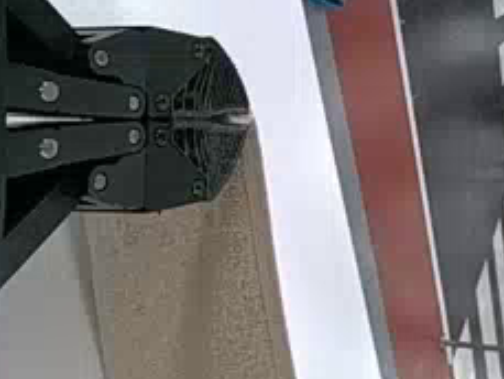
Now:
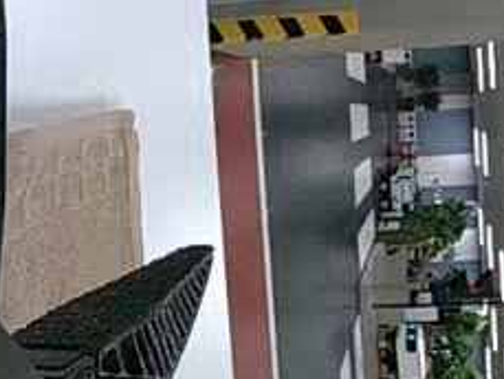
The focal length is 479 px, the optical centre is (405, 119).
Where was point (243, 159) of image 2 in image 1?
[383, 50]
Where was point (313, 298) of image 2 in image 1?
[463, 175]
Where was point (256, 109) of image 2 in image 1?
out of view
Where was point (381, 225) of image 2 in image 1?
out of view
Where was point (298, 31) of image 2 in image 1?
out of view
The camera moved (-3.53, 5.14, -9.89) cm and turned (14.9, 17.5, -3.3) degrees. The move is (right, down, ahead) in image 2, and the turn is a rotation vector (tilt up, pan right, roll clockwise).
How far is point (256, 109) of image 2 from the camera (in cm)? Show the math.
Same point in image 1: out of view, so can't triangulate
Depth ≈ 312.8 cm
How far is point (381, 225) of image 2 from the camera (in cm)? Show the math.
Same point in image 1: out of view, so can't triangulate
Depth ≈ 932.4 cm
